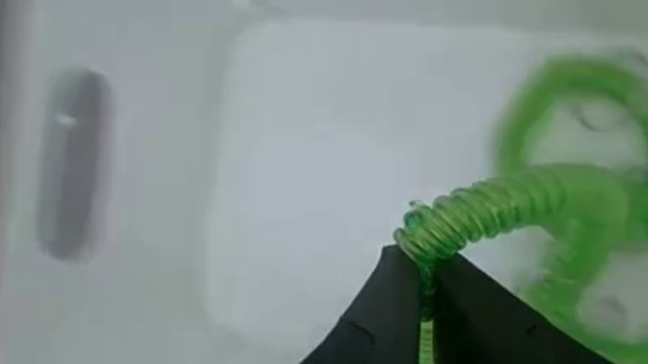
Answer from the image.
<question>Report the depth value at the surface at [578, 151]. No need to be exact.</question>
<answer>around 15 centimetres</answer>
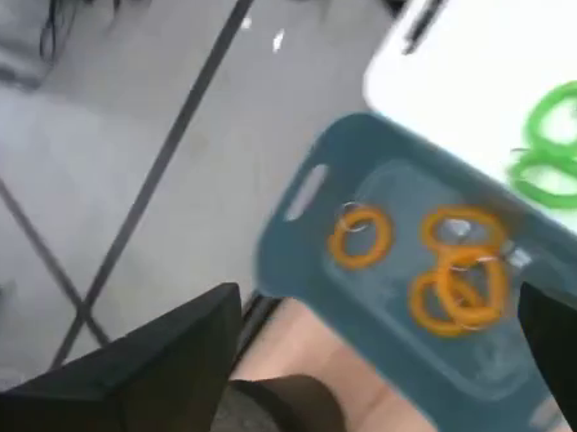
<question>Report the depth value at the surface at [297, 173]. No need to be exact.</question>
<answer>around 28 centimetres</answer>
